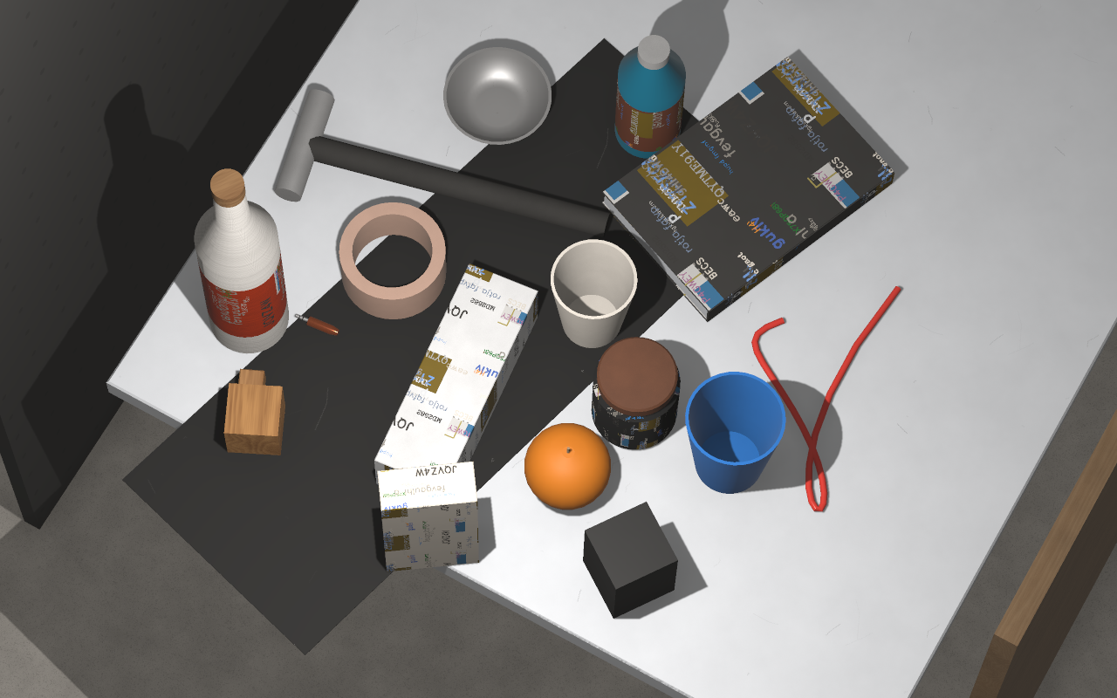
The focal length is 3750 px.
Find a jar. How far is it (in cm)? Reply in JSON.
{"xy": [635, 393], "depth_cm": 344.8}
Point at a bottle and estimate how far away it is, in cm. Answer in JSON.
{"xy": [241, 268], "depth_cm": 338.5}
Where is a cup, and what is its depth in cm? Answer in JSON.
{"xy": [592, 290], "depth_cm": 357.9}
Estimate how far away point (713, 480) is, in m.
3.481
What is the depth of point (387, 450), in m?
3.457
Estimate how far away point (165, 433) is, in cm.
417.7
